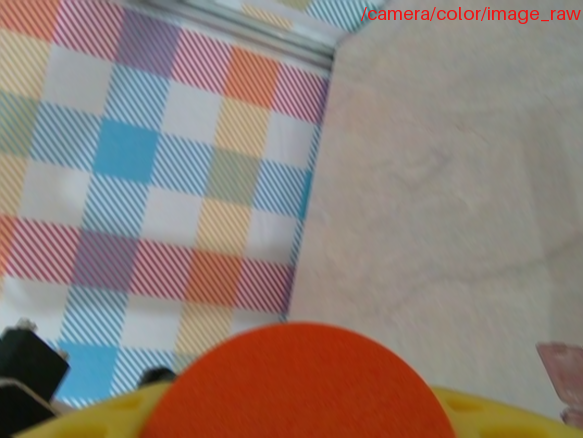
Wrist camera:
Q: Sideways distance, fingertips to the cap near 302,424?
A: 0.1 inches right.
